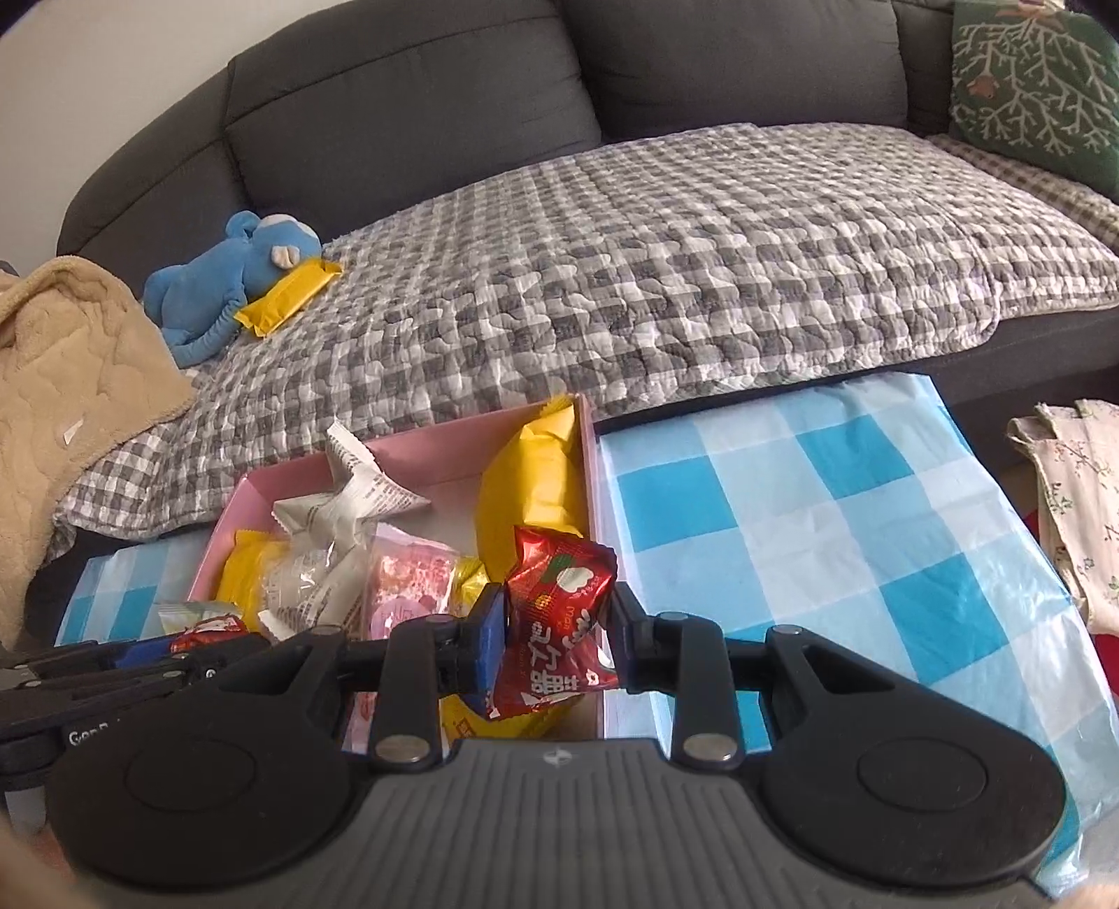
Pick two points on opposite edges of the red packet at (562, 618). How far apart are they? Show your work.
Physical span ~ 4.6 cm
Edge pixels: (552, 703), (572, 534)
Apparent span = sqrt((572 - 552)**2 + (703 - 534)**2) = 170 px
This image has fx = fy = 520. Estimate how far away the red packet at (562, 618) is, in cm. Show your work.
Distance = focal length * physical span / apparent span = 520 * 4.6 / 170 = 14.1 cm
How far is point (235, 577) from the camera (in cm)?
25.8
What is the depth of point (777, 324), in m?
0.305
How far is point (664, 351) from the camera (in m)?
0.311
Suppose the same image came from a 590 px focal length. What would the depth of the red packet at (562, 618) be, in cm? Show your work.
Distance = focal length * physical span / apparent span = 590 * 4.6 / 170 = 16.0 cm
